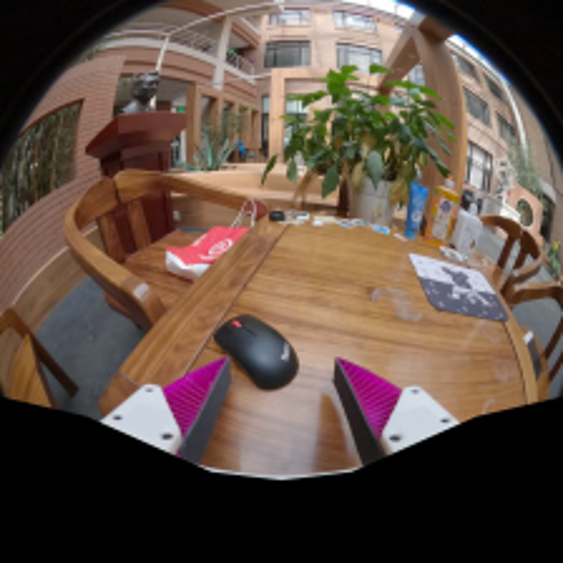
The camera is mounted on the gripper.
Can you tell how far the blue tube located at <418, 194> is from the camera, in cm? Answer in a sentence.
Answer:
The camera sees the blue tube located at <418, 194> at a depth of 48.6 cm.
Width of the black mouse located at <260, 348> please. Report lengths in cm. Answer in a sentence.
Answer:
The black mouse located at <260, 348> has a width of 4.9 cm.
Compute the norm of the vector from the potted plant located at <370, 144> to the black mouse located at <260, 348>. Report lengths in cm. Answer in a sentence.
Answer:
The Euclidean distance from the potted plant located at <370, 144> to the black mouse located at <260, 348> measures 96.7 cm.
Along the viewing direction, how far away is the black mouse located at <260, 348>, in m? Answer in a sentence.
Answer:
The range from the camera to the black mouse located at <260, 348> is 0.210 m.
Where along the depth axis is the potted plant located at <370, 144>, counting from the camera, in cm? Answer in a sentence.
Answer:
The distance from the camera to the potted plant located at <370, 144> is 77.3 cm.
